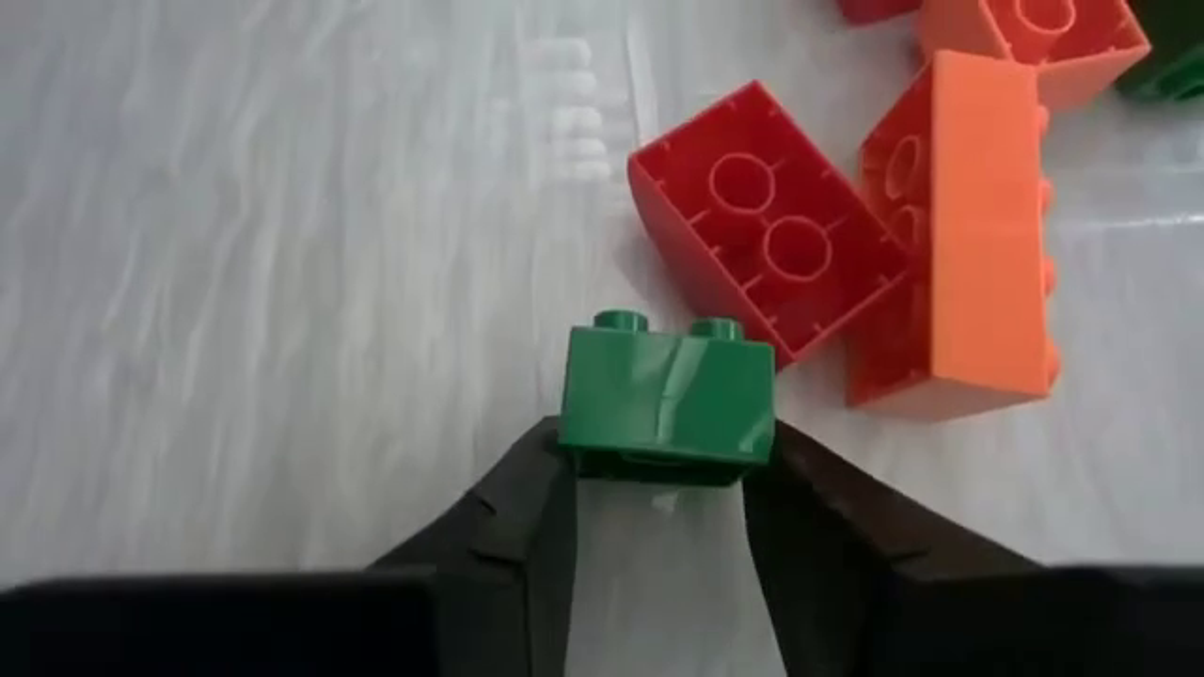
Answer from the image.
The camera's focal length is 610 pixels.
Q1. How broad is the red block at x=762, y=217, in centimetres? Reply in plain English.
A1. The physical width of the red block at x=762, y=217 comes out to 3.6 cm.

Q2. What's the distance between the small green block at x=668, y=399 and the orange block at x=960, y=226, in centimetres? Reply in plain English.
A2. The orange block at x=960, y=226 lies at a distance from the small green block at x=668, y=399 of about 6.2 cm.

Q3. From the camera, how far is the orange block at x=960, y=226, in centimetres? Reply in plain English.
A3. In camera coordinates, the orange block at x=960, y=226 has a depth of 10.5 cm.

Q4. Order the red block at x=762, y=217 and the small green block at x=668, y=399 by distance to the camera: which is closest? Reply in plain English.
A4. Between the red block at x=762, y=217 and the small green block at x=668, y=399, the lens is nearest to the small green block.

